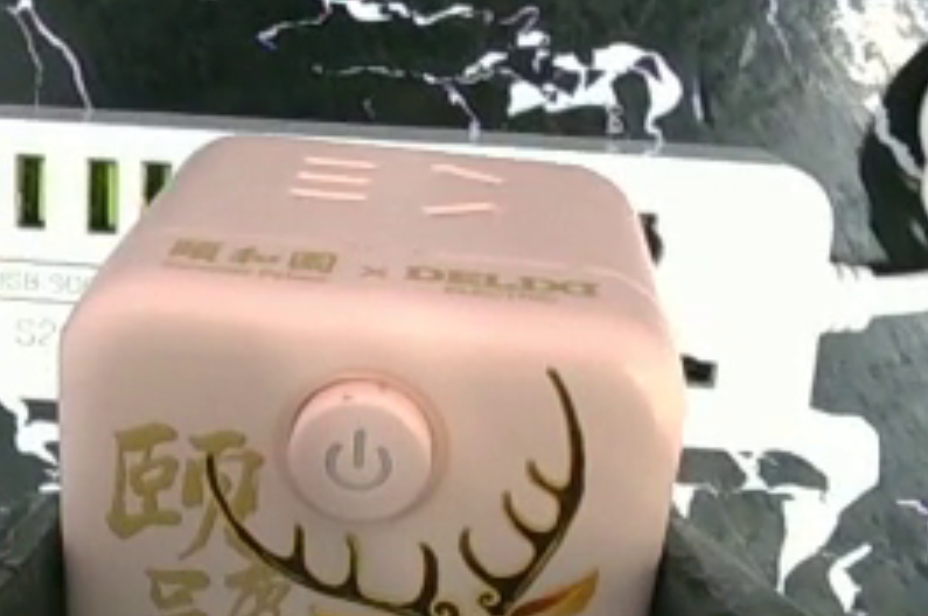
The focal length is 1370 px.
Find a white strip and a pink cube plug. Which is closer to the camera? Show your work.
White strip: at (8, 204), depth ≈ 23.2 cm
Pink cube plug: at (358, 519), depth ≈ 12.2 cm
Depths: 12.2 < 23.2
Answer: pink cube plug
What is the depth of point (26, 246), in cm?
23.3
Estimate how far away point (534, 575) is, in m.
0.124
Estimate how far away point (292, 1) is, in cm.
25.0
